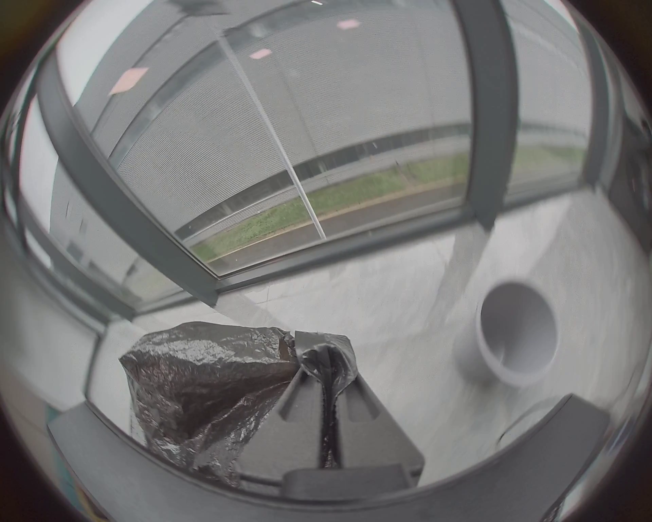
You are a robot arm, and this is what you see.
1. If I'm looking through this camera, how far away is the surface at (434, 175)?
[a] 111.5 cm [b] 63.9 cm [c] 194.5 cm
b
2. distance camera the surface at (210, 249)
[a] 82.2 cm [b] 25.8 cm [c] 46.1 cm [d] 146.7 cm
a
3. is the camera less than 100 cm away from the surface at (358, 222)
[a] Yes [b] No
a
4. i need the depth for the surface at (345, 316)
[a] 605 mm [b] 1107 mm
a
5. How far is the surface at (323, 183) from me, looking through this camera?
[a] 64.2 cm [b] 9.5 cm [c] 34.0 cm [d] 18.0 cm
a
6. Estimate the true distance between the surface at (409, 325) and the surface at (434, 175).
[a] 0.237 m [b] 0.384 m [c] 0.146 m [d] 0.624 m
d
